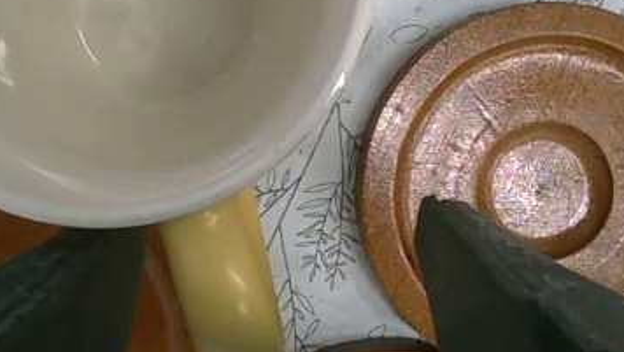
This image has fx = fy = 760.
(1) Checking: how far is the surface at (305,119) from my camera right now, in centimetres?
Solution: 11.0 centimetres.
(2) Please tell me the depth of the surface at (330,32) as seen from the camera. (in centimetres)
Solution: 11.5 centimetres or so.
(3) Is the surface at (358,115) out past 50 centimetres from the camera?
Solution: No.
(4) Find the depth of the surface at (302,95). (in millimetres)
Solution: Around 113 millimetres.
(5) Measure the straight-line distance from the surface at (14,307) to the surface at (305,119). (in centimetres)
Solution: It's about 4.7 centimetres.
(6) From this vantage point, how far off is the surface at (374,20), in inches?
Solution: Around 8.6 inches.
